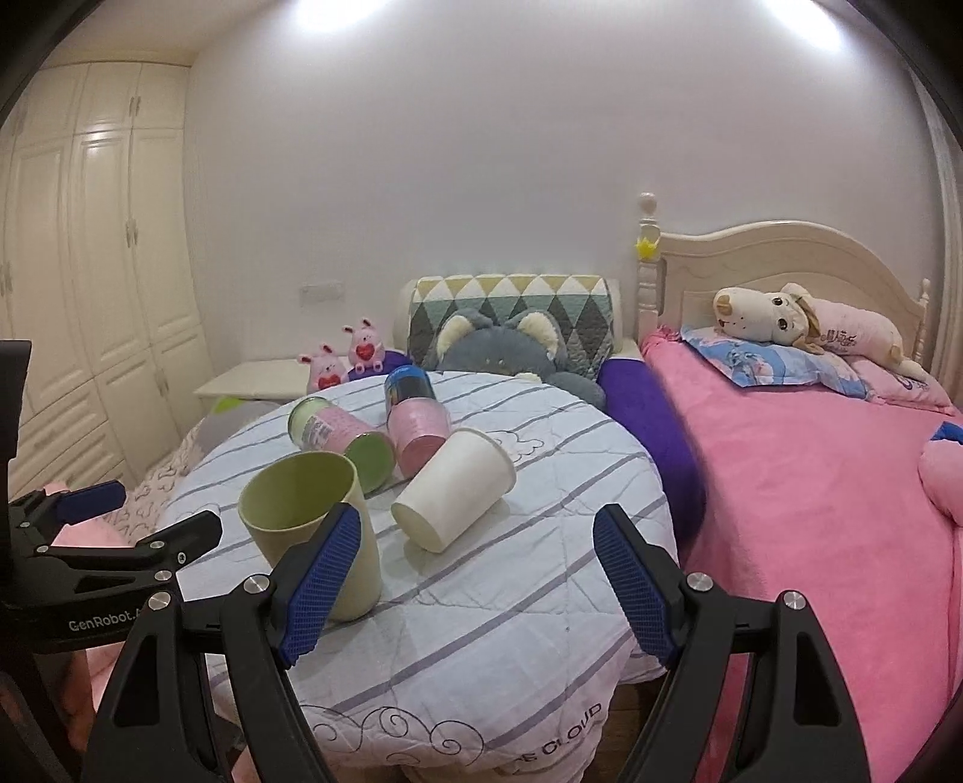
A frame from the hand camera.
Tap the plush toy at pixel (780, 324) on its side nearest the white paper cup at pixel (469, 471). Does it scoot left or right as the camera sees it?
right
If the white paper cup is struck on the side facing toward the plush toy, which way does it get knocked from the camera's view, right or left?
left
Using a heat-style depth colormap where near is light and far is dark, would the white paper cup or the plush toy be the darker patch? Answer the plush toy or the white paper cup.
the plush toy
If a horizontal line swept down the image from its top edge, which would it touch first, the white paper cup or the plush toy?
the plush toy
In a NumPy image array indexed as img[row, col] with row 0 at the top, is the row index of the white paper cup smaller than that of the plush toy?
no
